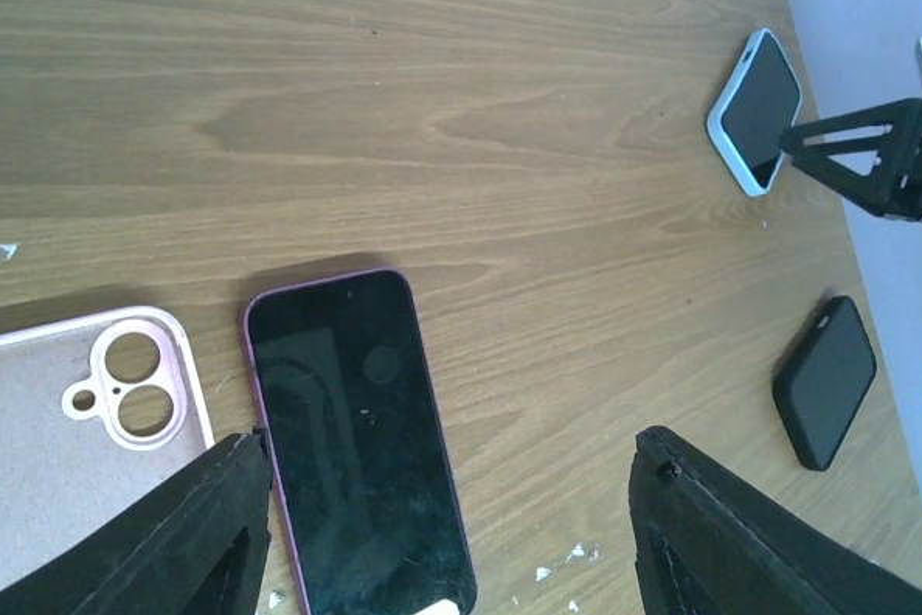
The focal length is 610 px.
Prompt: From the camera's perspective, should a hand pushing the phone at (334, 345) sideways toward the gripper start on its right or left side?
Response: left

Prompt: Should the operator aim the camera further right or left to push the pink case at (45, 468) out of the frame sooner?
Response: right

Prompt: If this photo were flipped top-to-bottom, on which side would the pink case at (45, 468) appear, right or left?
Response: left

